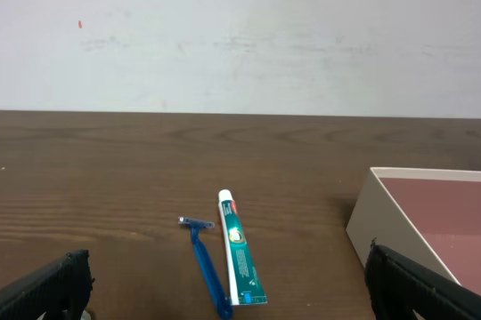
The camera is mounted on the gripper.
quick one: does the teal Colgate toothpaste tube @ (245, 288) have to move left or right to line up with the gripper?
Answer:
Left
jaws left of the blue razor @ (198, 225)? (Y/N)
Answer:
N
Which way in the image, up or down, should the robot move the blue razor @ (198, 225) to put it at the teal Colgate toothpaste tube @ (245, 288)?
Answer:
Down
